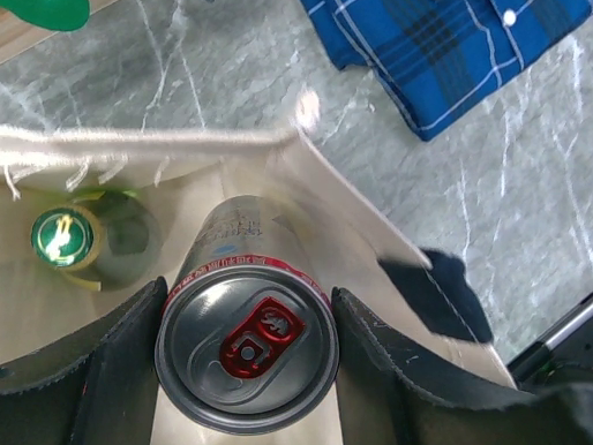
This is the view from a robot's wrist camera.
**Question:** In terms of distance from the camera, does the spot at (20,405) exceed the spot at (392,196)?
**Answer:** no

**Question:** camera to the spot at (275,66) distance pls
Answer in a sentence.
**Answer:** Looking through the camera, the spot at (275,66) is about 40.4 cm away.

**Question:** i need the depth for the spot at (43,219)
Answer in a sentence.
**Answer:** In this image, the depth of the spot at (43,219) is roughly 18.1 cm.

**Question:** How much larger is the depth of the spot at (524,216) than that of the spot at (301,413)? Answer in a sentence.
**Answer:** Along the optical axis, the spot at (524,216) is offset behind the spot at (301,413) by 34.2 cm.

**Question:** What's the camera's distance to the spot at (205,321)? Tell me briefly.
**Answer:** The spot at (205,321) sits 11.6 cm from the camera.

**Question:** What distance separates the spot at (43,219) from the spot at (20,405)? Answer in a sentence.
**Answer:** Measured in 3D, the distance from the spot at (43,219) to the spot at (20,405) is 14.4 cm.

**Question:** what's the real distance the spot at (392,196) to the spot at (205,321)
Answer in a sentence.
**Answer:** The real-world distance between the spot at (392,196) and the spot at (205,321) is approximately 33.3 cm.

